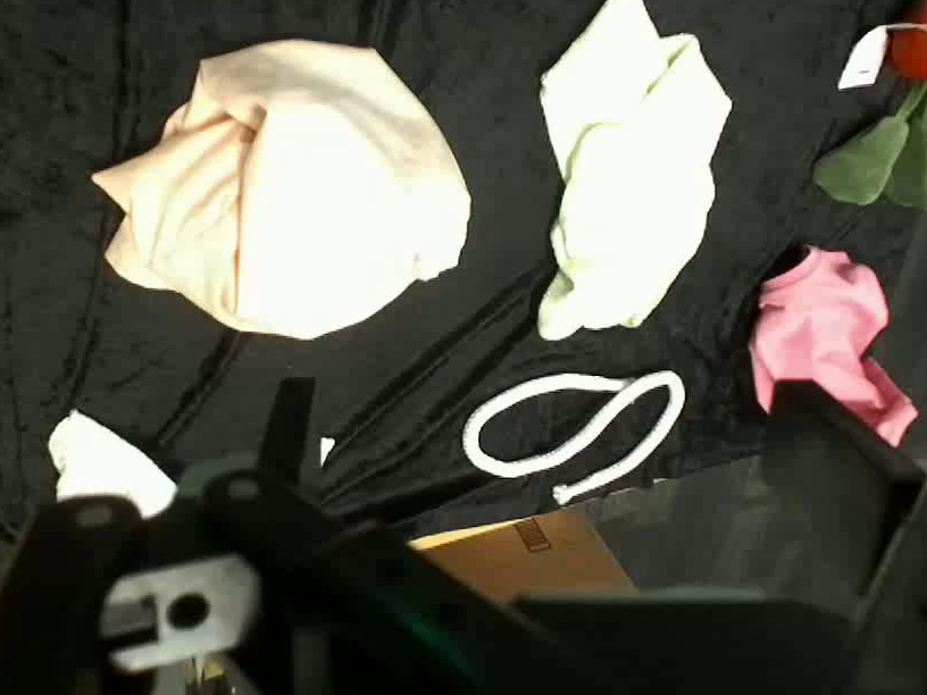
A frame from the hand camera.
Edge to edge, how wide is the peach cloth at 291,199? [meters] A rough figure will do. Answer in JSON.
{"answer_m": 0.24}
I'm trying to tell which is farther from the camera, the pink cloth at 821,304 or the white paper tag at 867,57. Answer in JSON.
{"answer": "pink cloth"}
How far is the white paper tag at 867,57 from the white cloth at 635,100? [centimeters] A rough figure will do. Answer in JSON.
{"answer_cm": 24}
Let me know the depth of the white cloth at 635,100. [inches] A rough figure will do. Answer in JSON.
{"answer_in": 24}
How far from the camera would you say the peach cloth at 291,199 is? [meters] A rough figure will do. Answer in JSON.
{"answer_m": 0.52}
